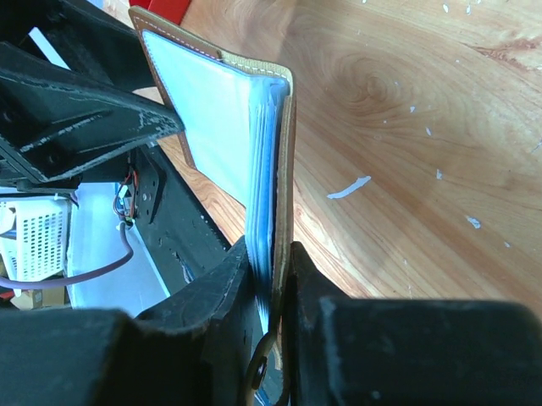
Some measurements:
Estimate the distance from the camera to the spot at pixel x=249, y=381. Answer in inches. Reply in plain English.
Estimated at 4.1 in.

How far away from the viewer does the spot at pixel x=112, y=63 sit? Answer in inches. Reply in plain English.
8.9 in, roughly.

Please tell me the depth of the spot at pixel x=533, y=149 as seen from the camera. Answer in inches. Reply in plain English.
5.3 in, roughly.

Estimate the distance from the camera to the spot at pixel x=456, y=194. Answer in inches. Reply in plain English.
It's 6.3 in away.

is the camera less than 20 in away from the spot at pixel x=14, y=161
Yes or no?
Yes.

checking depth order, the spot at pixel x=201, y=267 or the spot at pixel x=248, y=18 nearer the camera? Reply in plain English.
Closer: the spot at pixel x=248, y=18

